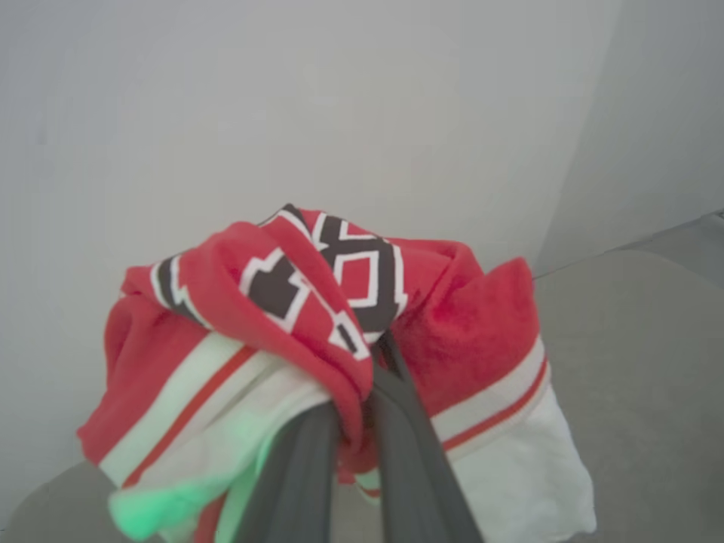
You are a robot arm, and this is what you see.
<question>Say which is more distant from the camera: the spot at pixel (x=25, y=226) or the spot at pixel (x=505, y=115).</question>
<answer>The spot at pixel (x=505, y=115)</answer>
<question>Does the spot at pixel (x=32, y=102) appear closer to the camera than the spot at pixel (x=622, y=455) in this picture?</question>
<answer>Yes</answer>
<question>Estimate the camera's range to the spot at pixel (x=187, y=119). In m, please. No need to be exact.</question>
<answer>~0.38 metres</answer>
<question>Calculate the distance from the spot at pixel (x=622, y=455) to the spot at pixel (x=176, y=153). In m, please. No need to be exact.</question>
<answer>~0.59 metres</answer>
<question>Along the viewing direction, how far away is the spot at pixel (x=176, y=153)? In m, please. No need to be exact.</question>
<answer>~0.39 metres</answer>
